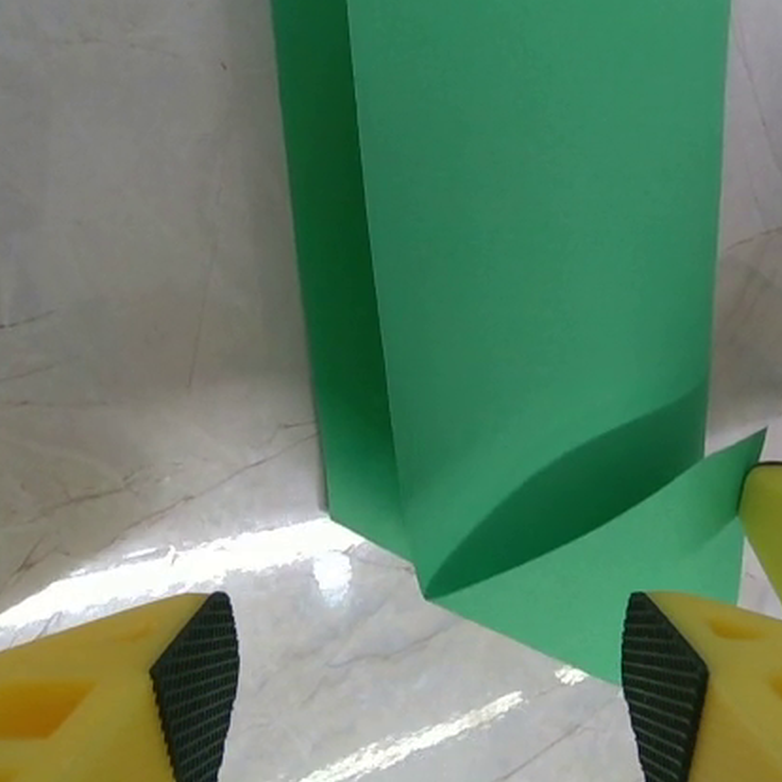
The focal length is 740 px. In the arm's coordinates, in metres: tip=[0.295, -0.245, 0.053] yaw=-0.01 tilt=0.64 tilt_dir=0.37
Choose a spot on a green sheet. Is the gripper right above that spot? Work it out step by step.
Green sheet: at (501, 63)
Going straight down, the gripper lands at: (302, 524)
Offset right in the picture: about 0.033 m
Offset up in the picture: about 0.072 m
Picture right, in the arm's axes = (cos(yaw), sin(yaw)) = (cos(-0.01), sin(-0.01)) = (1.000, -0.010)
Picture up, in the arm's axes = (-sin(yaw), cos(yaw)) = (0.010, 1.000)
Move = offset right * picture right + offset up * picture up = 0.033 * (1.000, -0.010) + 0.072 * (0.010, 1.000) = (0.034, 0.072) m
New position = tip + move = (0.295, -0.245) + (0.034, 0.072) = (0.329, -0.173) m
Distance to move = sqrt(0.034^2 + 0.072^2) = 0.080 m
Lined up (within 0.02 m)? 0.080 >= 0.02, so no
